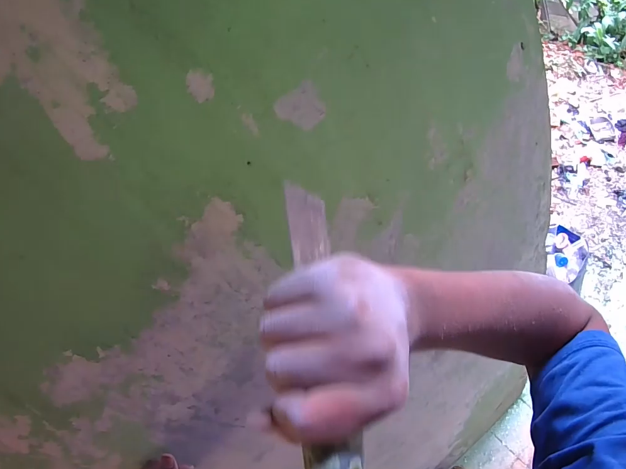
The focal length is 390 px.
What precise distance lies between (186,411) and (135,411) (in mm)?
55

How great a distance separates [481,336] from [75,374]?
317 mm

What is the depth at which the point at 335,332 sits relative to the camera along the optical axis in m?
0.169

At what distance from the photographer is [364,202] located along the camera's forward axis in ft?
1.156

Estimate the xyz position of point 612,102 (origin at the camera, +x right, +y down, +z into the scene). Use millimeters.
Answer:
(2431, -1083, 2269)

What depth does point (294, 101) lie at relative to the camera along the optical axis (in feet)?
0.879

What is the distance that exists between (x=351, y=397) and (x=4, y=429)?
32.2cm

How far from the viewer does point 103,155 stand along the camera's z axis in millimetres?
209

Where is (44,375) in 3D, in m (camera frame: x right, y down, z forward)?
(-0.215, 0.113, 0.240)

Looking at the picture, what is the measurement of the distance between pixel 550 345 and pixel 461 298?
0.116m

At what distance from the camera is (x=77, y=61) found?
173 millimetres

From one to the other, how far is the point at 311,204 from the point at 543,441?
0.259 m

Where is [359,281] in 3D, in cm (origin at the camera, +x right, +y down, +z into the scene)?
(2.4, 2.3, 19.1)

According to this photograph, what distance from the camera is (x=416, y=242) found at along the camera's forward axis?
42.6 centimetres

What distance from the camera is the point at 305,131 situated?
0.284m

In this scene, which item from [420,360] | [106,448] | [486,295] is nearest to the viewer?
[486,295]

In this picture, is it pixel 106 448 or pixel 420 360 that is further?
pixel 420 360

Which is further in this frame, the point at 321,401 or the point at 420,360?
the point at 420,360

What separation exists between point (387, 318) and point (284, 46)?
189mm

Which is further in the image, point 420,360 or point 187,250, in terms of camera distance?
point 420,360

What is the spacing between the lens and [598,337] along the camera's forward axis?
9.93 inches

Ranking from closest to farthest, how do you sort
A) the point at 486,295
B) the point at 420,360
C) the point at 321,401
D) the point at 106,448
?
1. the point at 321,401
2. the point at 486,295
3. the point at 106,448
4. the point at 420,360

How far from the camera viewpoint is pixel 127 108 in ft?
0.672
